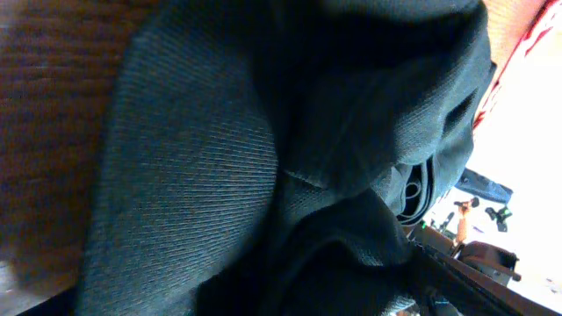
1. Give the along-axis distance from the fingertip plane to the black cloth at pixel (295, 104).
1.9 centimeters
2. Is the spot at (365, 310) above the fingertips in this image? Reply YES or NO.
NO
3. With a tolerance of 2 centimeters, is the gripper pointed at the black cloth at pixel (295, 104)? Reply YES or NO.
NO
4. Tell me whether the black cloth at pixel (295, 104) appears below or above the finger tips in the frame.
above
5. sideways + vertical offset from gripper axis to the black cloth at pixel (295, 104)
right by 0.5 centimeters / up by 4.8 centimeters
